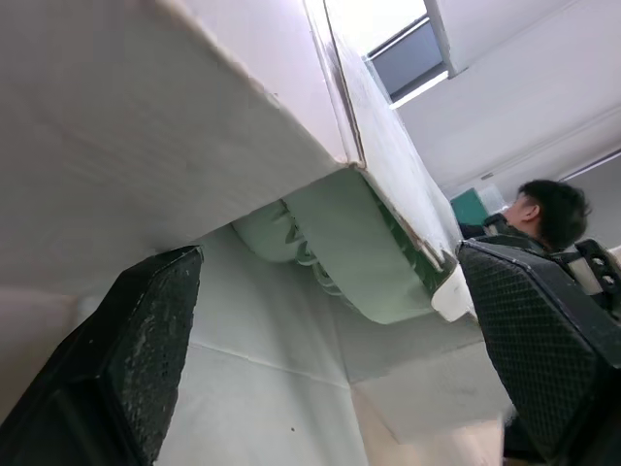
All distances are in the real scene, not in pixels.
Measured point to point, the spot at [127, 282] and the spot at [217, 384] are 0.061 m apart.
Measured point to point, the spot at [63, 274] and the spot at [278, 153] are 0.057 m apart.
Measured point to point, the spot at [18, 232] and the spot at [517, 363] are 0.095 m apart.
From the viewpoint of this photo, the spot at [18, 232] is 0.066 m away.
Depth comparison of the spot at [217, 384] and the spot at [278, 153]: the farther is the spot at [217, 384].
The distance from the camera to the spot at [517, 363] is 0.074 m.
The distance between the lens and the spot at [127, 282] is 0.069 m.
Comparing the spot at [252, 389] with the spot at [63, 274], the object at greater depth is the spot at [252, 389].
